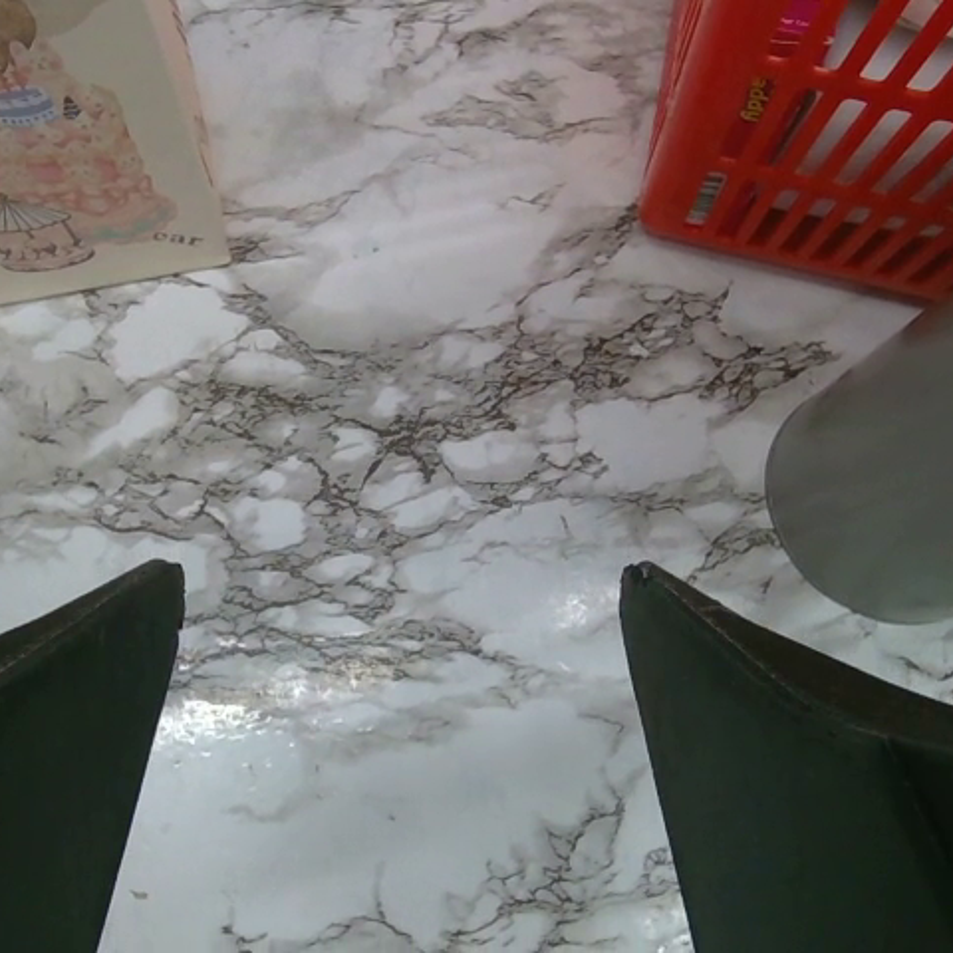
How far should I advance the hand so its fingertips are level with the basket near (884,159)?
Roughly 19.6 cm.
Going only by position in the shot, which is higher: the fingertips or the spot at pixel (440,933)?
The fingertips.
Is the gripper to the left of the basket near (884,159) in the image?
Yes.
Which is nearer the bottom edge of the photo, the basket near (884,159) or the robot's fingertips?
The robot's fingertips.
